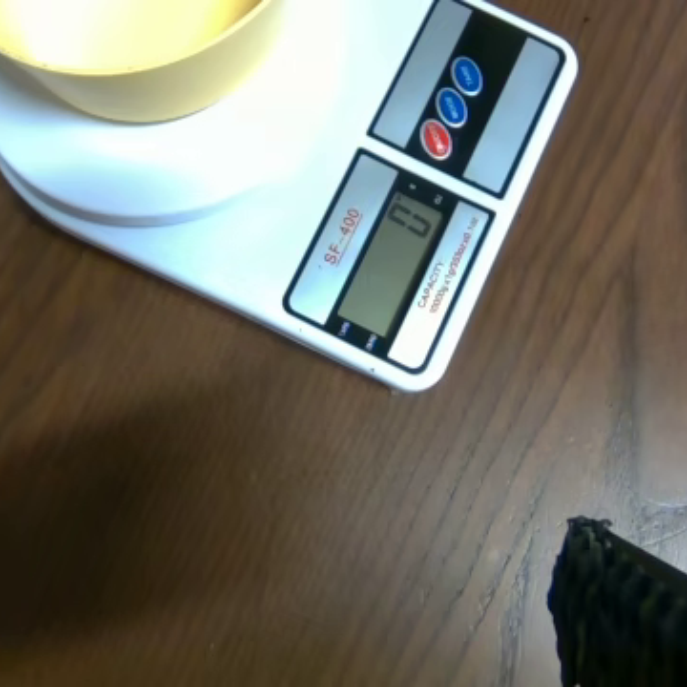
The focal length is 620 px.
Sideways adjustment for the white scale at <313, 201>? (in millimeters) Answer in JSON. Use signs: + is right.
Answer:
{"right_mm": 16}
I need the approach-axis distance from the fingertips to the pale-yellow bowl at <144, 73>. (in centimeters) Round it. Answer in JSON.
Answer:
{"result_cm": 12}
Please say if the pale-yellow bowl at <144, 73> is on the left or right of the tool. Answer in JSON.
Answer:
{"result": "left"}
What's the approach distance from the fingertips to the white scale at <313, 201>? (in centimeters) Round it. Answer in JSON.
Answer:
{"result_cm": 15}
